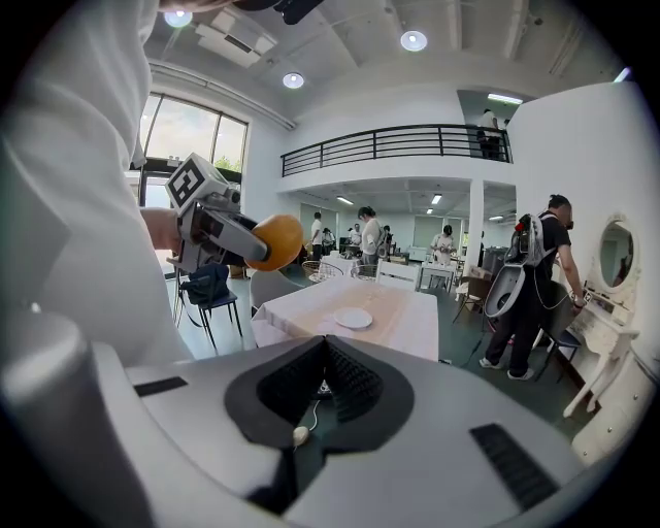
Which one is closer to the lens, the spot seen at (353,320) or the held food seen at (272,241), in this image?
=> the held food
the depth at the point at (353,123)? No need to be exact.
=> 11 ft
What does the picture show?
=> A fisheye view of a bright, high-ceilinged room with people, a table with a pale cloth, a balcony with a black railing, and a second gripper holding an orange-brown object.
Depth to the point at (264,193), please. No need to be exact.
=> 15 ft
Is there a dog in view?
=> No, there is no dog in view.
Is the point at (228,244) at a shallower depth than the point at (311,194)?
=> yes
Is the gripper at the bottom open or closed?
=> The gripper's jaws look closed, with their tips together.
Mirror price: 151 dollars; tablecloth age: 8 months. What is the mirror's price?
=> 151 dollars
